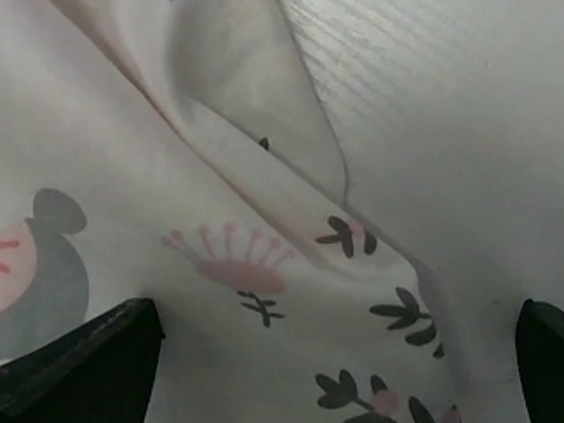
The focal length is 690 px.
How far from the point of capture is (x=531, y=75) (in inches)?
5.41

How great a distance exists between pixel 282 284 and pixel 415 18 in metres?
0.06

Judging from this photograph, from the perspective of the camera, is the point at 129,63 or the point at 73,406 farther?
the point at 129,63

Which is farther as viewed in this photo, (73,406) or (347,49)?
(347,49)

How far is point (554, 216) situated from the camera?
14.1 cm

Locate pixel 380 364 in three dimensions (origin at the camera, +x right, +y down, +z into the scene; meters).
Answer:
(0.021, 0.033, 0.145)

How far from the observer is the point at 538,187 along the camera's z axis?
0.14m

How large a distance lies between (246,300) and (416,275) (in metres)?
0.04

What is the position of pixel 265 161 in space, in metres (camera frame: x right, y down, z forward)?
(-0.003, -0.010, 0.141)

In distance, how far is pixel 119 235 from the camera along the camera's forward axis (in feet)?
0.49

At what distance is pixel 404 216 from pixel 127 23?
69mm

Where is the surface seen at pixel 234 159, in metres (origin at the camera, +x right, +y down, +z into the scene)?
(-0.010, -0.011, 0.142)

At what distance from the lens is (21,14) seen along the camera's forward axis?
0.14m

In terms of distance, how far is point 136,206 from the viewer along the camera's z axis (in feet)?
0.47

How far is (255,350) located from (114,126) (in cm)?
5.6

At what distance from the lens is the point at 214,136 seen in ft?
0.46

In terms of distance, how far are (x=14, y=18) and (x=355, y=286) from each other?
87mm

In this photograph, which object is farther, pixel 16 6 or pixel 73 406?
pixel 16 6

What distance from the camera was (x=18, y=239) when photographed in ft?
0.50

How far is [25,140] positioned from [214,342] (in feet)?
0.19

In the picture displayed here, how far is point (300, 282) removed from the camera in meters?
0.14
